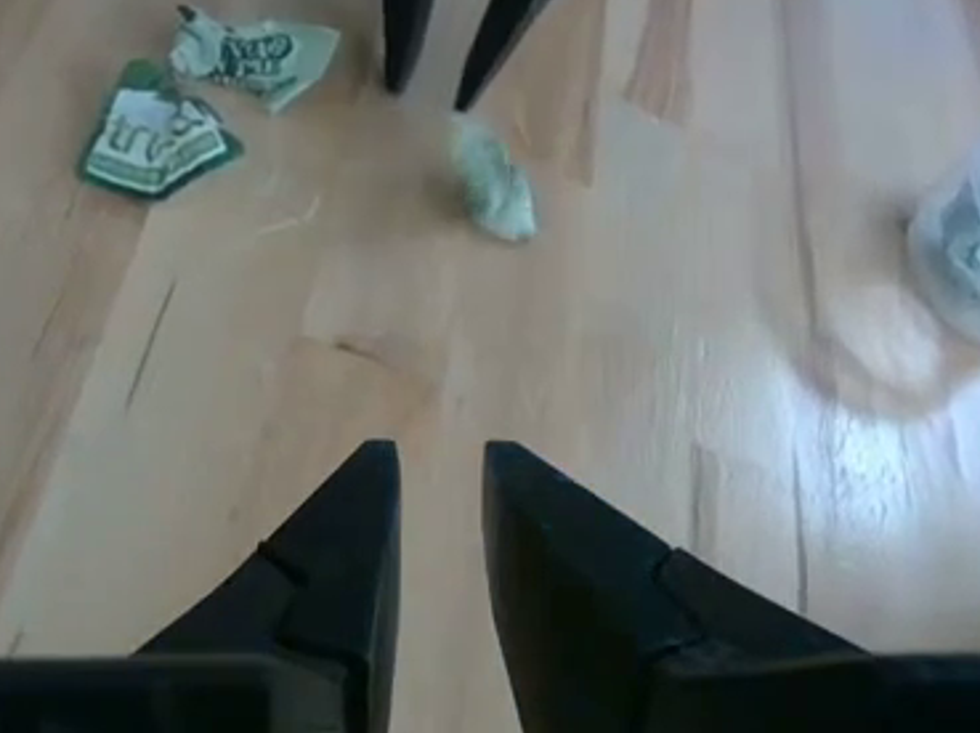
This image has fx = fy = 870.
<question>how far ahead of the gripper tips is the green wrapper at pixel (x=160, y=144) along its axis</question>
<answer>about 127mm</answer>
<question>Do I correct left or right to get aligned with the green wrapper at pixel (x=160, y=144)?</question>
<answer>left</answer>
